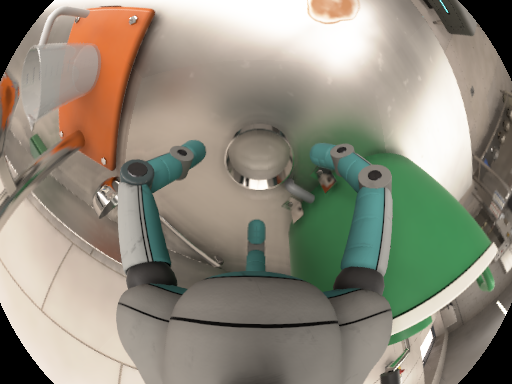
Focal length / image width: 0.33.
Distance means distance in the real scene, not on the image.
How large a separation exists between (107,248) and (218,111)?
0.386 m

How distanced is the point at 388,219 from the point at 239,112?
0.592 ft

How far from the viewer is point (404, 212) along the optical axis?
117 mm

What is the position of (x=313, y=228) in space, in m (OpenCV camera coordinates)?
(0.075, 0.047, 0.207)

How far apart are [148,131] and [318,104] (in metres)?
0.227

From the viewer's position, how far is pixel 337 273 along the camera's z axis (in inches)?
5.37

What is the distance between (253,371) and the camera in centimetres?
1.5

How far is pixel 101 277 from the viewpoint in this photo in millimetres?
229

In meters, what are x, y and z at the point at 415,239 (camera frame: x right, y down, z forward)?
(0.137, 0.041, 0.094)

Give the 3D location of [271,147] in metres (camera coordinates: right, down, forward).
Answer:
(0.020, -0.057, 0.209)

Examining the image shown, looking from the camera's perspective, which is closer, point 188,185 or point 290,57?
point 290,57

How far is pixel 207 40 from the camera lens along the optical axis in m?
0.126

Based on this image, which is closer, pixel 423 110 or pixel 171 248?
pixel 423 110

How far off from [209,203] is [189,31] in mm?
252

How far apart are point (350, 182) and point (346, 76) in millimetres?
145

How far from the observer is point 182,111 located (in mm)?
179

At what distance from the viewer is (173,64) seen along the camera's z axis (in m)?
0.141

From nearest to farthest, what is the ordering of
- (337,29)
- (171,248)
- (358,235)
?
(358,235) < (337,29) < (171,248)

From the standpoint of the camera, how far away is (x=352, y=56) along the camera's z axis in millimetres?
128

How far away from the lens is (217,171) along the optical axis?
232mm

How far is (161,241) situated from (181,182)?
198 mm

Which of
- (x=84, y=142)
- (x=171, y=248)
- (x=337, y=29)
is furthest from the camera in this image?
(x=171, y=248)

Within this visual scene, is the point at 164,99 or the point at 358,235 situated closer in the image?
the point at 358,235
